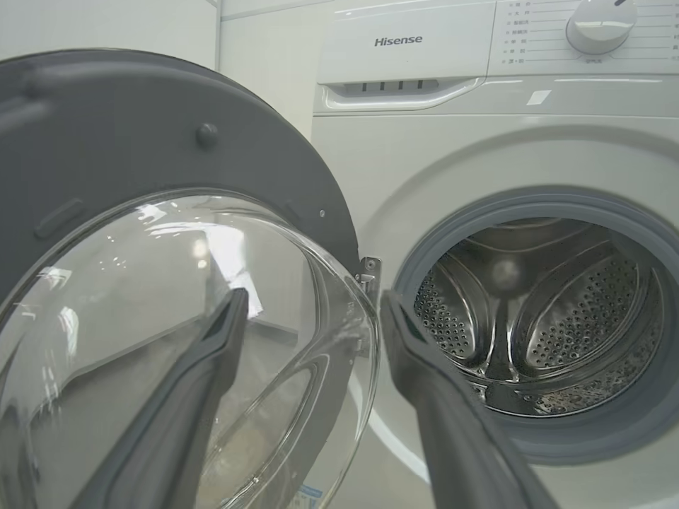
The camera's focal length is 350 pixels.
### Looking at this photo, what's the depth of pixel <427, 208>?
401 millimetres

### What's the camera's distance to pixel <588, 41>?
321 millimetres

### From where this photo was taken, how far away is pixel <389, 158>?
395 millimetres

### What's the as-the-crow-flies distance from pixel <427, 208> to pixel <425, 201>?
9 millimetres

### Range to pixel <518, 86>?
349 millimetres

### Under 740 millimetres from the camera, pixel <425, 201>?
yes

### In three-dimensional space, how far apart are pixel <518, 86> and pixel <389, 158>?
141 millimetres

